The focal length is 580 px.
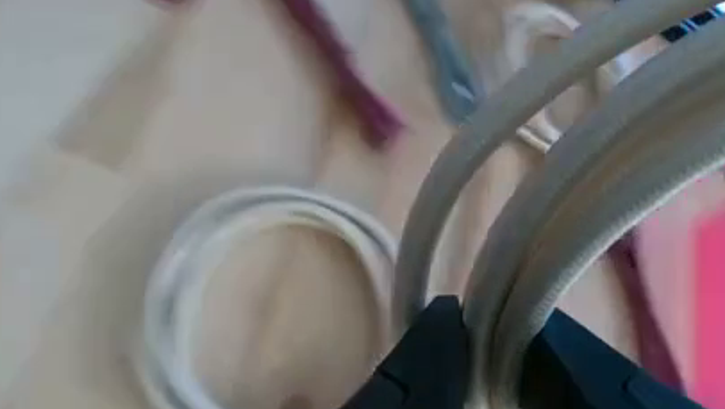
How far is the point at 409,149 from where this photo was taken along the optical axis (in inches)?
14.72

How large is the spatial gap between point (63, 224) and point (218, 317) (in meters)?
0.080

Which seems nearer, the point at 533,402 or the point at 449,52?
the point at 533,402

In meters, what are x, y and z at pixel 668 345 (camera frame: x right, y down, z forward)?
(0.235, 0.109, 0.415)

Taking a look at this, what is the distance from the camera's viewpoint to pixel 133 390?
0.267 m

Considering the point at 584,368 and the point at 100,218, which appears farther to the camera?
the point at 100,218

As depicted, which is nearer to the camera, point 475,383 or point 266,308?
point 475,383

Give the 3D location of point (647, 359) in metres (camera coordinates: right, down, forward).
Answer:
(0.207, 0.113, 0.395)

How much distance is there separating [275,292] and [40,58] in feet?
0.520

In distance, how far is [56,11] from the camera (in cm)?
31.1

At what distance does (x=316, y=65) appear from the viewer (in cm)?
36.5

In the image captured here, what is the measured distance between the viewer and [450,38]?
0.421m

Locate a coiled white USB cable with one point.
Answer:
(699, 95)

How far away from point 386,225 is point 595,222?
27.4 centimetres

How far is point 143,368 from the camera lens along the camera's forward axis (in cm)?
27.2

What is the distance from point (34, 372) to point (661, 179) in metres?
0.263

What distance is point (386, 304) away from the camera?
1.081 ft

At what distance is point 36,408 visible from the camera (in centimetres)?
25.1
